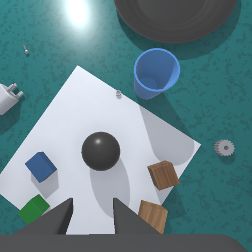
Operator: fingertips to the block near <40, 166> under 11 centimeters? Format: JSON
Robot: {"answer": false}
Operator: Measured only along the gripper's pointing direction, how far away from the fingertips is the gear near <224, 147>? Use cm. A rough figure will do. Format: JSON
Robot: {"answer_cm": 18}
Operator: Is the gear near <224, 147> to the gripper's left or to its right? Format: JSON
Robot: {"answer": "right"}
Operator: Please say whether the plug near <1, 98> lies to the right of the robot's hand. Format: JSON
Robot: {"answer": false}
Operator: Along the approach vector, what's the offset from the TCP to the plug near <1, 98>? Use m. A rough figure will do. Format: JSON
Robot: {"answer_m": 0.19}
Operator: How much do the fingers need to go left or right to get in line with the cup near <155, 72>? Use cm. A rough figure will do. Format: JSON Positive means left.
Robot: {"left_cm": -10}
